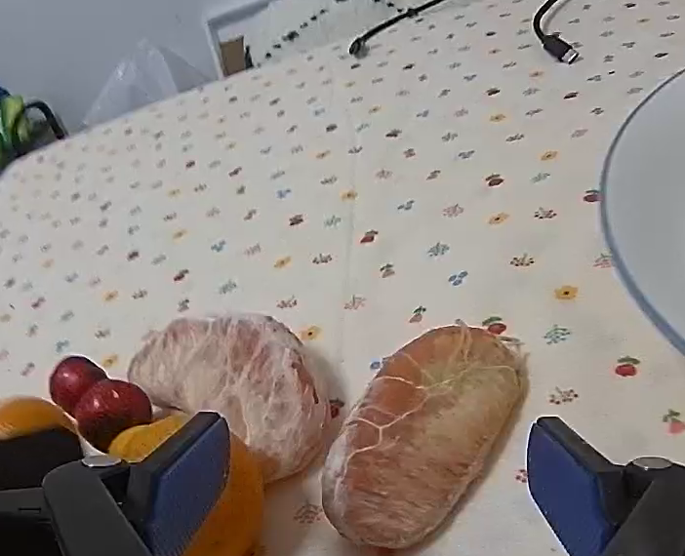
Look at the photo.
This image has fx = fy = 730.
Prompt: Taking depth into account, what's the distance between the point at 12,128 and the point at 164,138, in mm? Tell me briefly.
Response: Approximately 1426 millimeters.

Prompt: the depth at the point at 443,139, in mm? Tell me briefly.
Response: Looks like 329 millimeters.

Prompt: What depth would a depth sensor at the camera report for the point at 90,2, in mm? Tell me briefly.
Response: It's 1649 millimeters away.

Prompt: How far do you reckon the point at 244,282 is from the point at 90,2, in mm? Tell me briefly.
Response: That's roughly 1629 millimeters.

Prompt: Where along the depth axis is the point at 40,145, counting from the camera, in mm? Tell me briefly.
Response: Estimated at 1759 millimeters.

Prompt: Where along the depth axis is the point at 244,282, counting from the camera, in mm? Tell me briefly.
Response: It's 293 millimeters away.

